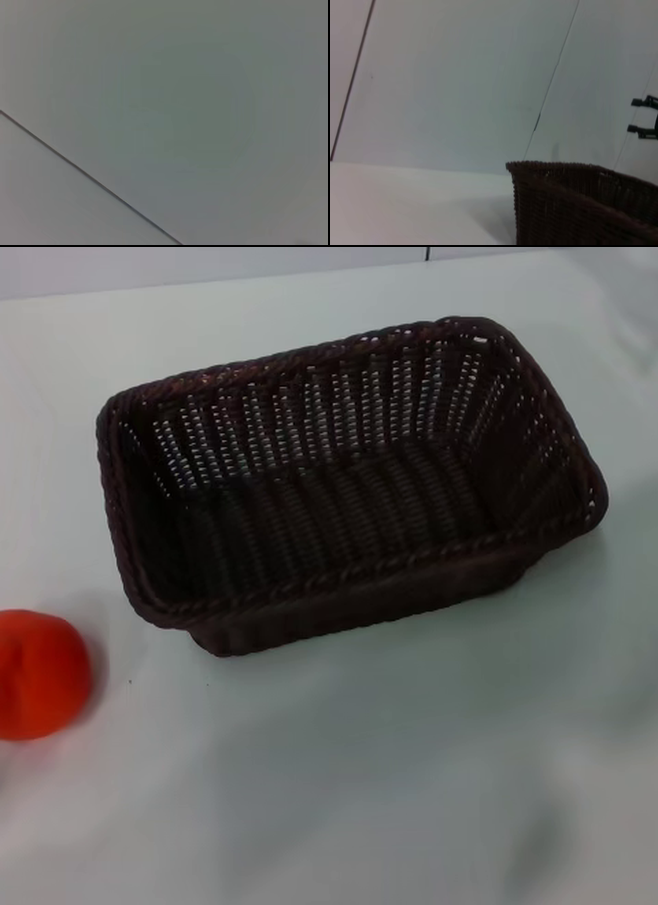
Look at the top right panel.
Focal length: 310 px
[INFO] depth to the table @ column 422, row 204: 45.0 centimetres
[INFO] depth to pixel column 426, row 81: 47.8 centimetres
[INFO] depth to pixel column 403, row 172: 52.4 centimetres
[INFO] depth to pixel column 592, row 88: 66.9 centimetres
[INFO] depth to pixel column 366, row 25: 42.0 centimetres
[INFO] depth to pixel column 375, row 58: 43.8 centimetres
